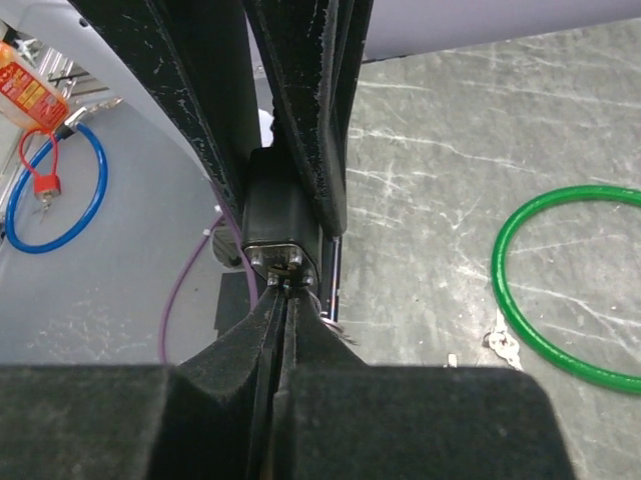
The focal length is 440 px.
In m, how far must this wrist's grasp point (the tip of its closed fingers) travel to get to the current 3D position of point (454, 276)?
0.32

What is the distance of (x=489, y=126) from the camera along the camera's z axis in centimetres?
49.6

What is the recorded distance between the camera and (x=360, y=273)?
0.46 metres

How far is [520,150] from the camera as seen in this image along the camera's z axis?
1.551 ft

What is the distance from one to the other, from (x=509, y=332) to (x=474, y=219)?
0.390 ft

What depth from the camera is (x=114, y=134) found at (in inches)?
25.98

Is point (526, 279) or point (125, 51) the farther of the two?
point (526, 279)

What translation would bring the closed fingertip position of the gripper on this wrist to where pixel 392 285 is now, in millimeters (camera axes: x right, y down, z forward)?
(83, 28, 293)

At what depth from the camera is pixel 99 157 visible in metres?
0.62

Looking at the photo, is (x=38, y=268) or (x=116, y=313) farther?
(x=38, y=268)

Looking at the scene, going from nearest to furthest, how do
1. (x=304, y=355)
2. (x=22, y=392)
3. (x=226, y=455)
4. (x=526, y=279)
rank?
(x=22, y=392)
(x=226, y=455)
(x=304, y=355)
(x=526, y=279)

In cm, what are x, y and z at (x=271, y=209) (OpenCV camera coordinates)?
(-1.3, -0.8, 11.2)

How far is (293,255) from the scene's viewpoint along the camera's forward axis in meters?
0.11

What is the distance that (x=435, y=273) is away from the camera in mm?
436

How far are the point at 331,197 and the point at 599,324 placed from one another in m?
0.36

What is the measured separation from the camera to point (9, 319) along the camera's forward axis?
552mm

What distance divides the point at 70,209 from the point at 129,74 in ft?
1.30

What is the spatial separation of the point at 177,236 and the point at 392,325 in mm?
284

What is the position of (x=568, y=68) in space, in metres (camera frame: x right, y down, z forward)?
(0.284, -0.197, 0.504)

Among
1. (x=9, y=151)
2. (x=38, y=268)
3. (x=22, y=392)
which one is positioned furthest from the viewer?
(x=9, y=151)

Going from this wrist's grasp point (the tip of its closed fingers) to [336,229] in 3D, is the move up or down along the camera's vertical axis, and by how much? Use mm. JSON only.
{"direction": "up", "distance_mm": 21}

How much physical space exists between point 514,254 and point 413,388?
431 mm

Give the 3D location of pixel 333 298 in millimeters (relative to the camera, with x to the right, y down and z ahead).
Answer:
(13, 60, 449)

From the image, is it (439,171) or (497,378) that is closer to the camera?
(497,378)

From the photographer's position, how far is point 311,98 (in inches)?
3.72

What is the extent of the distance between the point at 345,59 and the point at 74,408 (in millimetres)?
119

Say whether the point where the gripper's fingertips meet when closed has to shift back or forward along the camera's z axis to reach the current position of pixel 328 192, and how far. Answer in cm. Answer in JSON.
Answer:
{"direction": "back", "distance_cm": 3.2}
